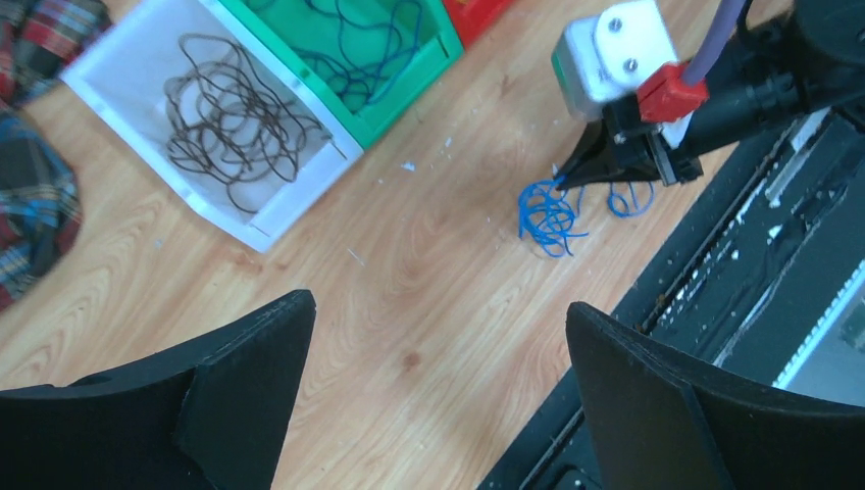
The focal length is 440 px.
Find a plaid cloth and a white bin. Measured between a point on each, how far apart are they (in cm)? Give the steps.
Plaid cloth: pixel (49, 28), depth ≈ 37.9 cm
White bin: pixel (118, 76), depth ≈ 33.4 cm
Gap in the image plane ≈ 11.0 cm
Depth gap = 37.9 - 33.4 = 4.5 cm
Total distance = sqrt(gap in the image plane^2 + depth gap^2) = sqrt(11.0^2 + 4.5^2) = 11.9 cm
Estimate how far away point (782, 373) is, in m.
0.396
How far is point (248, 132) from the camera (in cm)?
38.7
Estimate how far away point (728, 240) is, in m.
0.404
